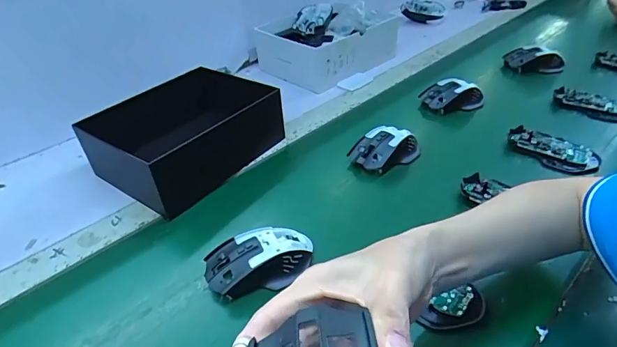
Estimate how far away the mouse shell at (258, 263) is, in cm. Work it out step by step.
Edges: (204, 272), (313, 249)
True span: about 11.8 cm
Apparent span = sqrt((313 - 204)^2 + (272 - 249)^2) = 111 px
Focal length: about 400 px
Depth = focal length * true span / apparent span = 400 * 11.8 / 111 = 42.5 cm
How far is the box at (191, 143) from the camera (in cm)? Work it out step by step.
Edges: (95, 175), (279, 90)
True span: about 29.9 cm
Apparent span = sqrt((279 - 95)^2 + (175 - 90)^2) = 203 px
Depth = focal length * true span / apparent span = 400 * 29.9 / 203 = 58.9 cm
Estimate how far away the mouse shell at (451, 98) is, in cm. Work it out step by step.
Edges: (420, 100), (481, 91)
True span: about 10.4 cm
Apparent span = sqrt((481 - 420)^2 + (100 - 91)^2) = 62 px
Depth = focal length * true span / apparent span = 400 * 10.4 / 62 = 67.1 cm
